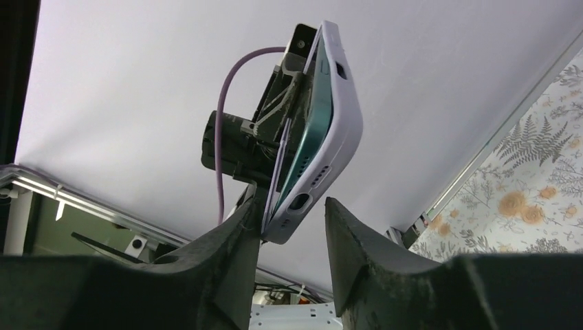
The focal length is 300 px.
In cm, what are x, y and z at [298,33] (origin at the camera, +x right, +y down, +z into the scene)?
(0.5, -14.8, 32.5)

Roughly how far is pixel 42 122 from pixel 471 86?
96.9 centimetres

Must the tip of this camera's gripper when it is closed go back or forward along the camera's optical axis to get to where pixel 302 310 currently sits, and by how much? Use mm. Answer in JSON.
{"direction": "forward", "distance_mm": 336}

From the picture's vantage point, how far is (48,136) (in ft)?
2.31

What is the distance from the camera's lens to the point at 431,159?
2.279ft

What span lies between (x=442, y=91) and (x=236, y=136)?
492 millimetres

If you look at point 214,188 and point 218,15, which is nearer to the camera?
point 218,15

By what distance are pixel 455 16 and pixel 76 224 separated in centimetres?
330.4

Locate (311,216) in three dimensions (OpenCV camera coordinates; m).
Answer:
(0.045, 0.126, 0.774)

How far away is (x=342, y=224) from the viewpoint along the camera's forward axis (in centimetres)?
10.6

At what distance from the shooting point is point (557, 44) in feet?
1.86

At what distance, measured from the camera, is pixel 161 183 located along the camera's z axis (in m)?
0.75

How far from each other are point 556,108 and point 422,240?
0.34m

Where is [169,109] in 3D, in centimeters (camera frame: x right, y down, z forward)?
(-28.1, -13.2, 66.5)

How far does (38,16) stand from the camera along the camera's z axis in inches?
23.42

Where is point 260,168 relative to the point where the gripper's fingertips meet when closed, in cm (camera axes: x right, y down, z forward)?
(-4.1, -1.8, 22.0)

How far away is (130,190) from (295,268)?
49.4 cm

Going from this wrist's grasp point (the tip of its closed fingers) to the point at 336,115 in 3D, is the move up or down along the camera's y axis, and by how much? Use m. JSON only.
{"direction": "up", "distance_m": 0.038}

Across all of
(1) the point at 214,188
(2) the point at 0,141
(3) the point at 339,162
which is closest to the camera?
(3) the point at 339,162

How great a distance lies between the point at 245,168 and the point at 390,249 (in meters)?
0.30

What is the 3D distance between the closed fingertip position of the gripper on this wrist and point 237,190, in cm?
60.9

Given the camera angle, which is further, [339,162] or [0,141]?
[0,141]

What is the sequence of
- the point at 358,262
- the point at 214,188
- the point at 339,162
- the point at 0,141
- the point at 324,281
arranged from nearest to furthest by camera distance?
the point at 358,262, the point at 339,162, the point at 214,188, the point at 324,281, the point at 0,141

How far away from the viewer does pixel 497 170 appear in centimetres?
54.0

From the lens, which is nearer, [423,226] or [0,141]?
[423,226]

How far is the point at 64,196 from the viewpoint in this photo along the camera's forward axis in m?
0.74

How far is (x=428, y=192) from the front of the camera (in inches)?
28.66
